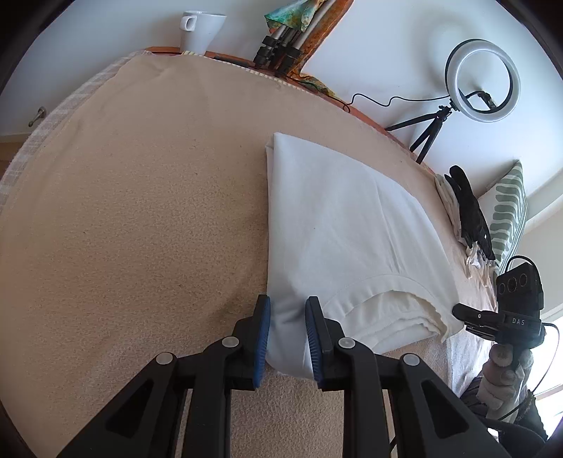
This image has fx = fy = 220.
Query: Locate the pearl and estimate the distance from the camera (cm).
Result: Not in this picture.
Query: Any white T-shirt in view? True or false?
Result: True.
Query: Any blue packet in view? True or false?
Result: False.
